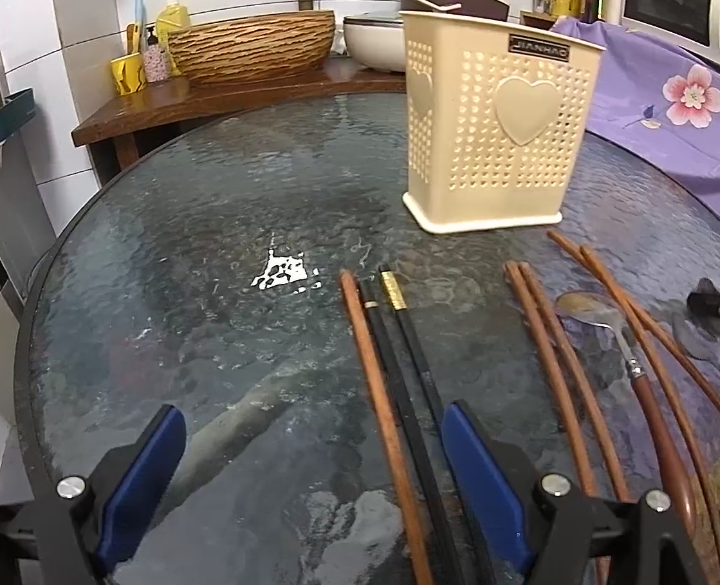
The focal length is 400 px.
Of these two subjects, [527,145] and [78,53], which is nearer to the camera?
[527,145]

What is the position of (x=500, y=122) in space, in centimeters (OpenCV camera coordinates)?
(9.7, -11.3, 23.7)

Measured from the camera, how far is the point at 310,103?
583 millimetres

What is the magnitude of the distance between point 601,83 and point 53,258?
3.645ft

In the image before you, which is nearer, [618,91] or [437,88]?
[437,88]

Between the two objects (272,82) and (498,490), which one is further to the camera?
(272,82)

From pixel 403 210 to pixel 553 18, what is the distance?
3.857 ft

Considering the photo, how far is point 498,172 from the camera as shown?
0.27 m

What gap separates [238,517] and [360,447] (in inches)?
2.41

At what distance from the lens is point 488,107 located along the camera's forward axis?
0.23 meters

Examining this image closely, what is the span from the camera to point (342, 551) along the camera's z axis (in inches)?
5.10

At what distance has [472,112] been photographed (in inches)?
9.01

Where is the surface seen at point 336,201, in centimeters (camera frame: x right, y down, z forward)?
(-1.9, -7.7, 32.9)

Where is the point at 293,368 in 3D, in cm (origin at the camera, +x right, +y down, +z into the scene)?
(-3.4, 3.9, 19.8)

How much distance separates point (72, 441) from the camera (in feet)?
0.50

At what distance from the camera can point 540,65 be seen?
0.21 metres

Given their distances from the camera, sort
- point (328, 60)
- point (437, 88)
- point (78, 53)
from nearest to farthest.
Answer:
point (437, 88)
point (78, 53)
point (328, 60)

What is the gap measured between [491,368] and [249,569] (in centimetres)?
15.1

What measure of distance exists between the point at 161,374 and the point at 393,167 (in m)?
0.30

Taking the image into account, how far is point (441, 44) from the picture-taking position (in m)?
0.20

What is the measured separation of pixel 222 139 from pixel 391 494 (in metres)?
0.46

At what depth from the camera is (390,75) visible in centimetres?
75.3

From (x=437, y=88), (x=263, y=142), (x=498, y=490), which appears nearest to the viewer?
(x=498, y=490)
